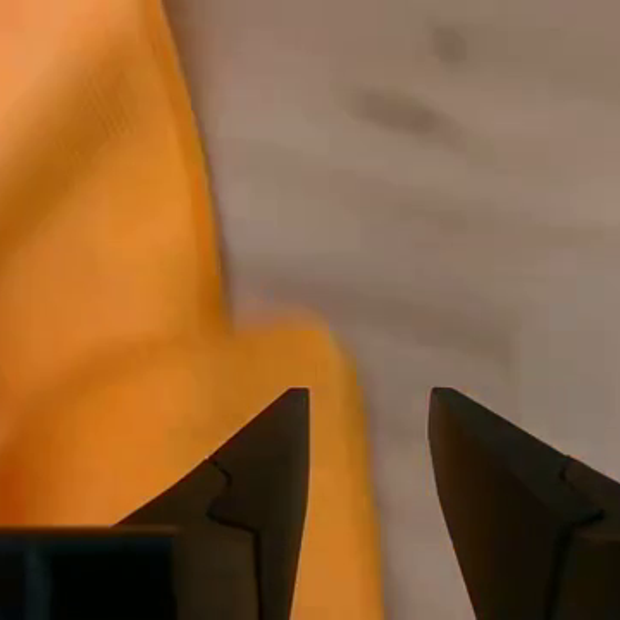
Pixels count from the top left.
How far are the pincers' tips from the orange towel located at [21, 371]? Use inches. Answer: Approximately 4.5 in
